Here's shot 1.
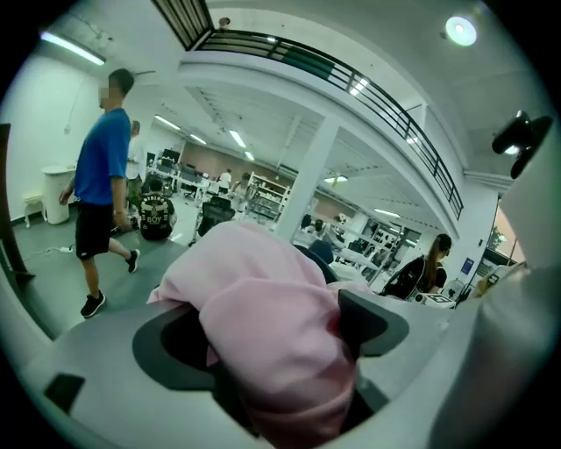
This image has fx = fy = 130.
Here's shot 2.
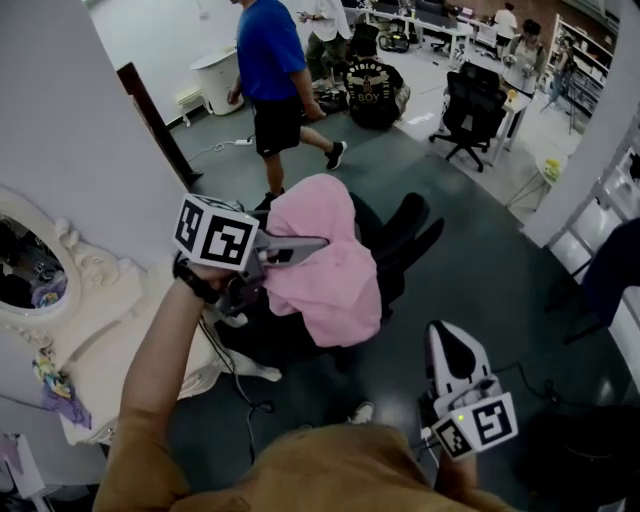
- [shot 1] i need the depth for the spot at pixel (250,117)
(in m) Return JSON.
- {"answer_m": 2.54}
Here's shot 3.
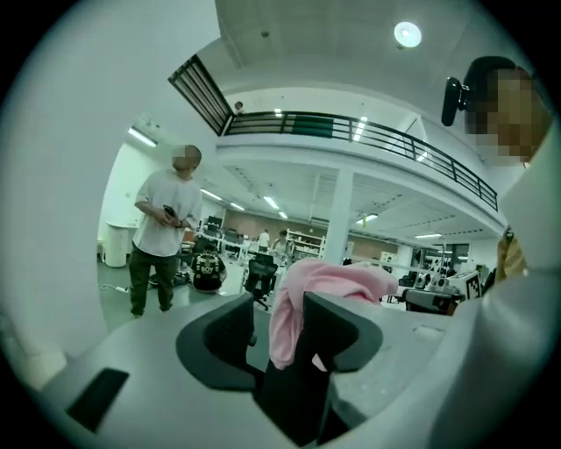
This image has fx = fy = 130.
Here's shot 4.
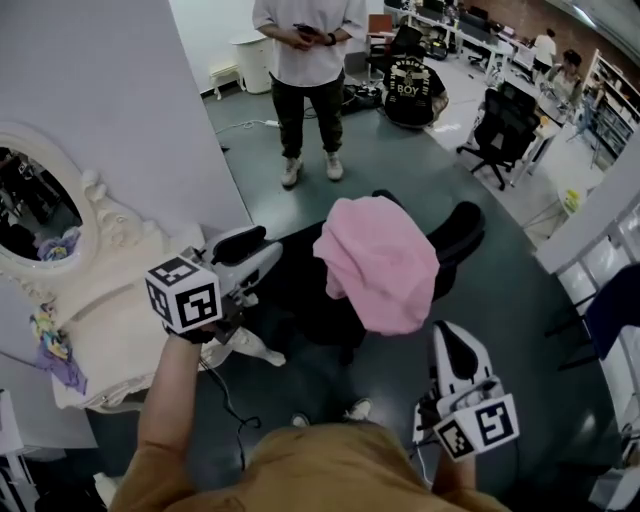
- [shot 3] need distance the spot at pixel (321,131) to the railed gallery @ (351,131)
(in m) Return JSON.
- {"answer_m": 0.62}
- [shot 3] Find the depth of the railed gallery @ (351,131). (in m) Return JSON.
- {"answer_m": 2.11}
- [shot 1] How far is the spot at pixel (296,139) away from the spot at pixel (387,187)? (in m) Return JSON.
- {"answer_m": 2.68}
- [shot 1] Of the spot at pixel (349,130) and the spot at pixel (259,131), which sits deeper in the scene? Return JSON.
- {"answer": "spot at pixel (259,131)"}
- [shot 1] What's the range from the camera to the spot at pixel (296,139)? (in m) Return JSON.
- {"answer_m": 2.99}
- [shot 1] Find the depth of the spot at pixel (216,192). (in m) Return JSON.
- {"answer_m": 5.78}
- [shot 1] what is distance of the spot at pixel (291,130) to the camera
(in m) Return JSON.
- {"answer_m": 2.35}
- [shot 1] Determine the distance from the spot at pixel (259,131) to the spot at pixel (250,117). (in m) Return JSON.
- {"answer_m": 0.66}
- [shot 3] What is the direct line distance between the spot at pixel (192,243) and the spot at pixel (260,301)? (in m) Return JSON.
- {"answer_m": 2.75}
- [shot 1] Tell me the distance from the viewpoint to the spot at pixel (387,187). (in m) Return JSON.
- {"answer_m": 2.89}
